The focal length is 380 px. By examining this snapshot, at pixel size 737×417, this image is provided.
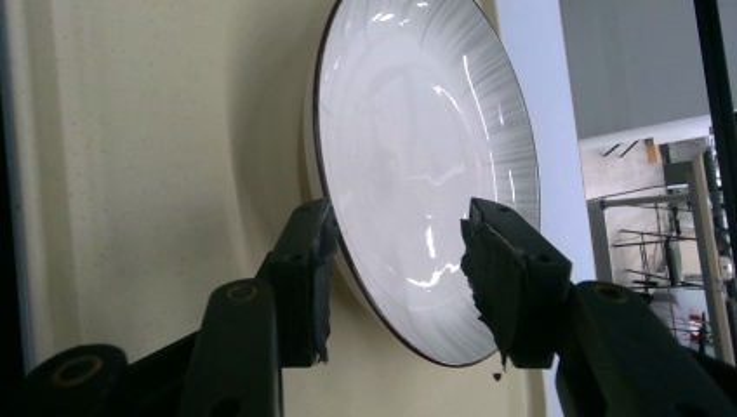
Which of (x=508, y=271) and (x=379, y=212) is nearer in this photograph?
(x=508, y=271)

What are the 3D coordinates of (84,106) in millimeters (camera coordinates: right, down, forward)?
(-74, -26, 98)

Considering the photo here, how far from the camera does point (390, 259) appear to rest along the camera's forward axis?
0.17 meters

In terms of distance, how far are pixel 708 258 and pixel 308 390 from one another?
5.298 ft

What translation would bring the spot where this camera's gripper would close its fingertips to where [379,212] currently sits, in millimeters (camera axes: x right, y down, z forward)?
(-3, -4, 59)

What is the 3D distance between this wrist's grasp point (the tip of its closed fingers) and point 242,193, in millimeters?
55

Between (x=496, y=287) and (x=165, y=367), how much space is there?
0.212ft

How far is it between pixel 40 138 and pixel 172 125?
32 millimetres

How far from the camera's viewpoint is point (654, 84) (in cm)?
147.5

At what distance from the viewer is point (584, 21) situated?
60.46 inches

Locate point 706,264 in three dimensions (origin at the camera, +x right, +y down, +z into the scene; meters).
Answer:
(1.141, 0.192, 1.264)

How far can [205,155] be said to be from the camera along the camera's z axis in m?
0.12

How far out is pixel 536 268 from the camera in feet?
0.23

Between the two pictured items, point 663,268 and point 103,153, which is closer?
point 103,153

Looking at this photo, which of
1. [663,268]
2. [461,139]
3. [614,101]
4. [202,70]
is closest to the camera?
[202,70]

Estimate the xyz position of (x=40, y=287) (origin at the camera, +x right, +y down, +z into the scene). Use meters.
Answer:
(-0.074, 0.018, 0.084)

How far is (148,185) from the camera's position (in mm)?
108

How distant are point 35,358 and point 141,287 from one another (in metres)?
0.03

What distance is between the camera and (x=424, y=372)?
19.1 centimetres

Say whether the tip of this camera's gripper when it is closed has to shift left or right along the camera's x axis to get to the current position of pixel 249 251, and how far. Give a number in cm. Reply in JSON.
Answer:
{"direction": "left", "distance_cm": 4.9}

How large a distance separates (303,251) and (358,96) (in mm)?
109

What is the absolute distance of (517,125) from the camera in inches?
9.35

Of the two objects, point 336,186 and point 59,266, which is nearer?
point 59,266

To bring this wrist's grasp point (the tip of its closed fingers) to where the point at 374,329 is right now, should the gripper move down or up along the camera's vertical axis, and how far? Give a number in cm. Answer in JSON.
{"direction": "down", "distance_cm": 4.8}

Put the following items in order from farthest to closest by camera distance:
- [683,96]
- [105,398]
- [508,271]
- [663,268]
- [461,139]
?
[663,268], [683,96], [461,139], [508,271], [105,398]

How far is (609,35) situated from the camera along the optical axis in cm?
150.3

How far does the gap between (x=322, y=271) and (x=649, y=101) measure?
74.32 inches
